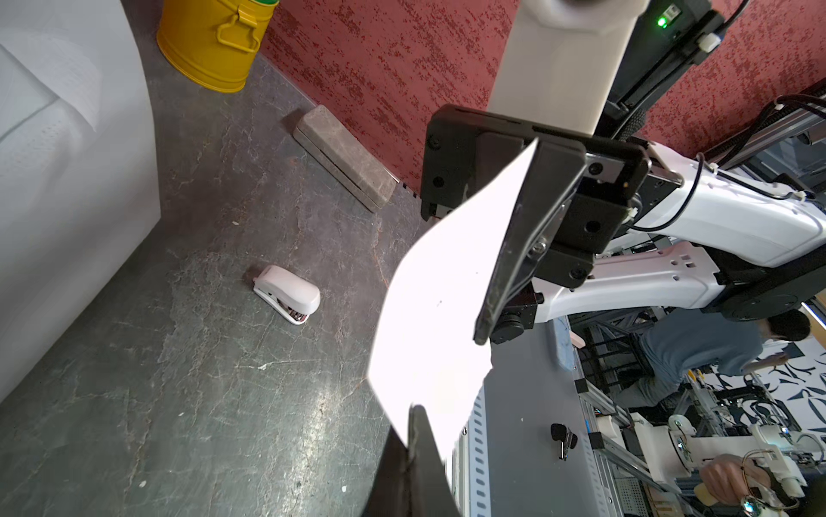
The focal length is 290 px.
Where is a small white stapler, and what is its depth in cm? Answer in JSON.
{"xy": [294, 297], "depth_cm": 27.4}
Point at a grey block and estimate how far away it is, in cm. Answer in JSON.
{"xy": [319, 133], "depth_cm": 40.7}
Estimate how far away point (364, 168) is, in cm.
44.0
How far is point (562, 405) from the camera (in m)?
0.627
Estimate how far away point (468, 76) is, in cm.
50.1
